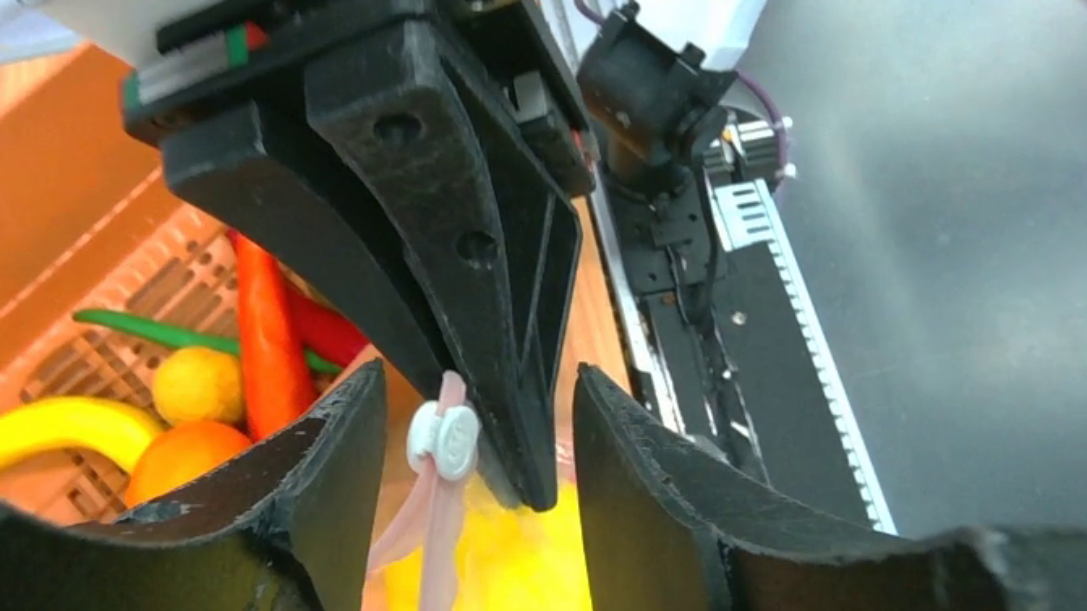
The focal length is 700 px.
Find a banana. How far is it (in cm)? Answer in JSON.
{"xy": [55, 423], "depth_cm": 43.4}
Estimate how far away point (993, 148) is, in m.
0.518
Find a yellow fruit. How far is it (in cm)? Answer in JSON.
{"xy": [198, 391], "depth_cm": 42.3}
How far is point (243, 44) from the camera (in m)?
0.114
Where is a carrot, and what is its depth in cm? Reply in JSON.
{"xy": [279, 388], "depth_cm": 41.8}
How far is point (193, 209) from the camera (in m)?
0.534
